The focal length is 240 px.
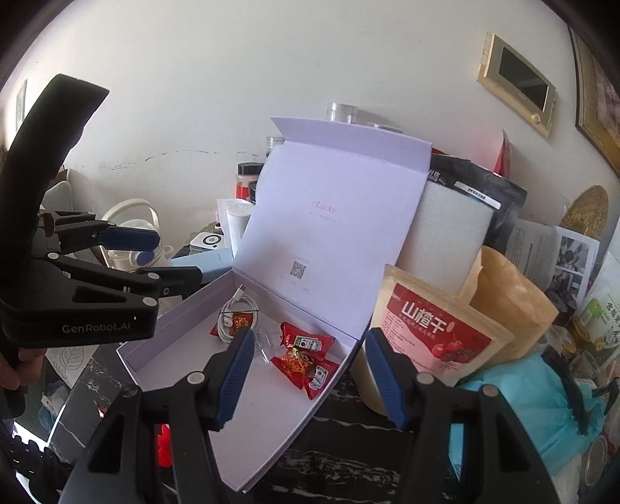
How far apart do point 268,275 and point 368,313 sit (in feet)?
0.478

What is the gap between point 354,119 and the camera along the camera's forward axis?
372 mm

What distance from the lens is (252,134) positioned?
447 millimetres

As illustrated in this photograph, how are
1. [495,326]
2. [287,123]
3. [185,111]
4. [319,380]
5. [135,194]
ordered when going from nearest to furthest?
1. [495,326]
2. [319,380]
3. [287,123]
4. [185,111]
5. [135,194]

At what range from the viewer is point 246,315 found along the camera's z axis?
1.017 ft

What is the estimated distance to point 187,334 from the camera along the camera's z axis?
1.022 feet

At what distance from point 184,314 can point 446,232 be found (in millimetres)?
357

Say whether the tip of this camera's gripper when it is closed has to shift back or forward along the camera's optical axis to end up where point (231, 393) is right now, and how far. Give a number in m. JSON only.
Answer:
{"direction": "back", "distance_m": 0.052}

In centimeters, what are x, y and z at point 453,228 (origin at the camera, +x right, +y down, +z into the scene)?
(16.9, -4.7, 23.9)

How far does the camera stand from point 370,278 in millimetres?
269

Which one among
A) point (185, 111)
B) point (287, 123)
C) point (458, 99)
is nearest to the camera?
point (287, 123)

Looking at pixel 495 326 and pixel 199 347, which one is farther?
pixel 199 347

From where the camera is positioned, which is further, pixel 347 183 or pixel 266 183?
pixel 266 183

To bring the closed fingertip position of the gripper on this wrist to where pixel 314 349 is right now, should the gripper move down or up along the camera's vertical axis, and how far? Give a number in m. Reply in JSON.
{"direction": "down", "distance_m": 0.065}

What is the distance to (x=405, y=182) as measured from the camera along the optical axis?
257 millimetres

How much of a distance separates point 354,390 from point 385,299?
0.462 feet

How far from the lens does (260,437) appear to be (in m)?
0.214

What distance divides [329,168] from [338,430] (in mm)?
329

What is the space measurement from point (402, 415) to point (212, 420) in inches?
2.42

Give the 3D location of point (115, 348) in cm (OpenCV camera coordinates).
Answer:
(-30.2, 12.6, 26.6)

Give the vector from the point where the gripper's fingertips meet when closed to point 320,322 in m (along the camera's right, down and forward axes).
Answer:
(0.014, 0.032, 0.168)

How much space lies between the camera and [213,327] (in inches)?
12.96

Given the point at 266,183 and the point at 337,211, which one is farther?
the point at 266,183

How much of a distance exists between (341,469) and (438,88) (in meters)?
0.624

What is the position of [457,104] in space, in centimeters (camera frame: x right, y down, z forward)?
(29.5, -32.6, 32.0)

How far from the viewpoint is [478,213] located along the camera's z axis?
0.224 metres

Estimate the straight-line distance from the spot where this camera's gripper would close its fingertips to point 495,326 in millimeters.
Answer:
154
